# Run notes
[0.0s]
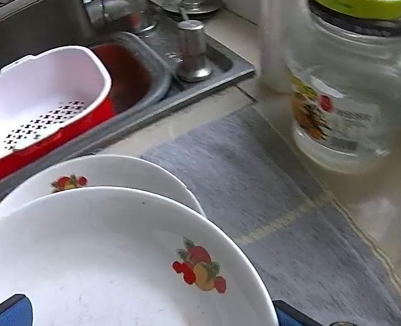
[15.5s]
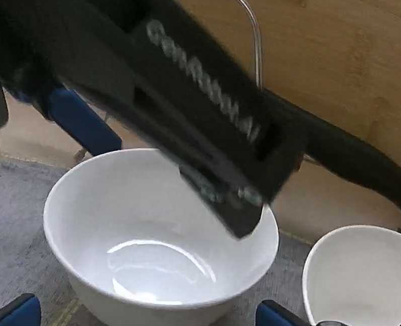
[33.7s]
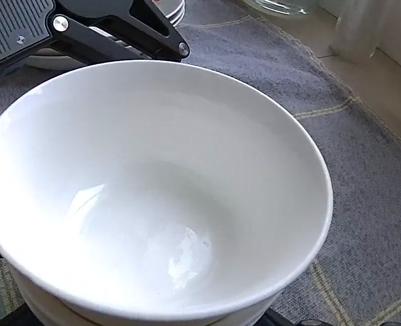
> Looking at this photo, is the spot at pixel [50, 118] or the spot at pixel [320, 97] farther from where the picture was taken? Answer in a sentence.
It's the spot at pixel [320, 97].
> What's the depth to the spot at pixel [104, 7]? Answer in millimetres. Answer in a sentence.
It's roughly 153 mm from the lens.
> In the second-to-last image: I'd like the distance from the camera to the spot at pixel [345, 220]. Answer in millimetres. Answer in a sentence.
I'd say 286 mm.
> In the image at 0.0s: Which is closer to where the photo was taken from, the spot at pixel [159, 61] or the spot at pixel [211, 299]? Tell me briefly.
The spot at pixel [211, 299], by the look of it.
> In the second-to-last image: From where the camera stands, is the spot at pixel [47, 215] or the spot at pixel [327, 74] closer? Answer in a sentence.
The spot at pixel [47, 215] is closer.
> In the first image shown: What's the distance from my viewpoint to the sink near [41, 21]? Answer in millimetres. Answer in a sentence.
It's roughly 772 mm from the lens.
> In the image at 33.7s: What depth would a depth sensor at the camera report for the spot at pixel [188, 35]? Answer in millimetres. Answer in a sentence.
It's 346 mm away.
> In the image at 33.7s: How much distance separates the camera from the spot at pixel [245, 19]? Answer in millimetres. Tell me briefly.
386 mm from the camera.
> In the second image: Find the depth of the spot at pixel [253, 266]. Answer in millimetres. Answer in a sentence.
It's about 165 mm away.
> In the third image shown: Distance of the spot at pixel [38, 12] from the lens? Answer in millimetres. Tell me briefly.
130 mm from the camera.
